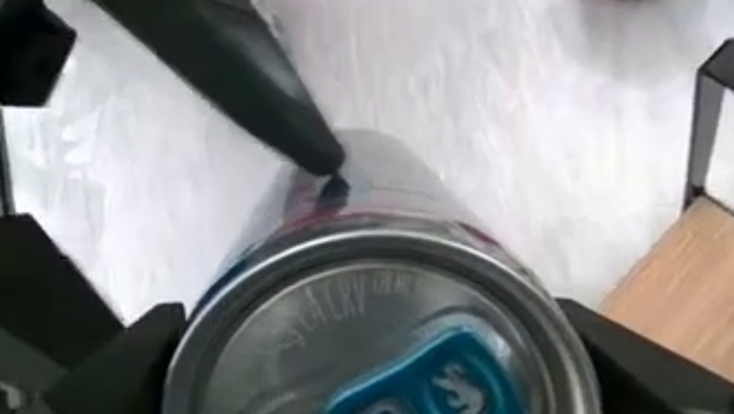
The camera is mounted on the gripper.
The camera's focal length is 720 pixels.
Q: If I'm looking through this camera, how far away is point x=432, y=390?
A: About 7.4 cm
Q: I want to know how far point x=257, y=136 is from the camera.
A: About 10.8 cm
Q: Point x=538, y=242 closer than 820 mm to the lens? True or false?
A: True
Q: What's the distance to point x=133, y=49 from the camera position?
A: About 50.3 cm
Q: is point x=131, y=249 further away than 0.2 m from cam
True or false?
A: True
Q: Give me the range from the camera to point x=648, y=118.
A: About 35.9 cm
